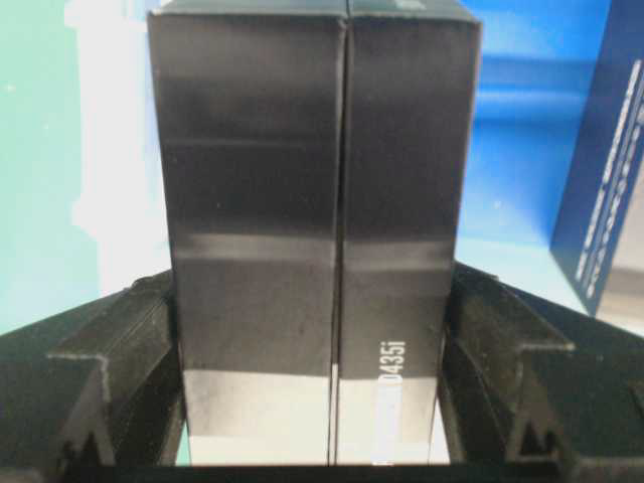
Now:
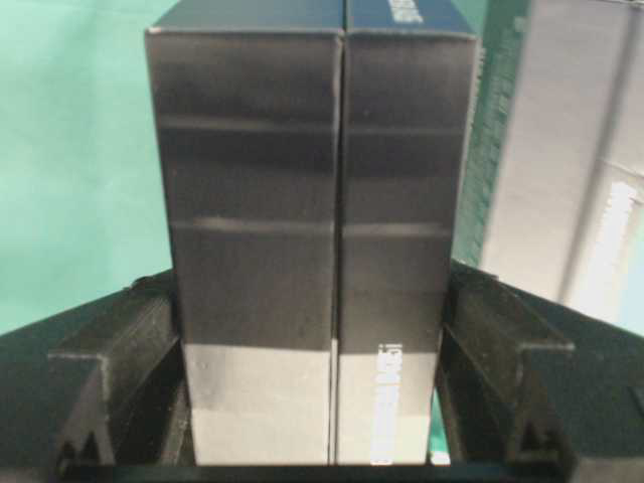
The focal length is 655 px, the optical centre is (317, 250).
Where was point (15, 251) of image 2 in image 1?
hidden
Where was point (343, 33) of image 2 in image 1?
moved
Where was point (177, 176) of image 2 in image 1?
moved
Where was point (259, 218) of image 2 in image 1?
moved
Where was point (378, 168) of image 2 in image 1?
moved
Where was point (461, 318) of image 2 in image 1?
on the gripper
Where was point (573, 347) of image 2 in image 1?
on the gripper
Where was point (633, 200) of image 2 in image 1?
out of view
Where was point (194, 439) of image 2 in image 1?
out of view
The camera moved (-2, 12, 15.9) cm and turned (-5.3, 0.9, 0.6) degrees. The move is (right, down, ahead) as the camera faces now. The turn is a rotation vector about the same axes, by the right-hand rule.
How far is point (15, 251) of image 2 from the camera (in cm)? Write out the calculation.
Same point in image 1: hidden, so can't triangulate
Estimated depth ≈ 36.9 cm
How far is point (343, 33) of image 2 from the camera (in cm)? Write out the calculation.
Same point in image 1: it moved, so can't triangulate
Estimated depth ≈ 9.5 cm
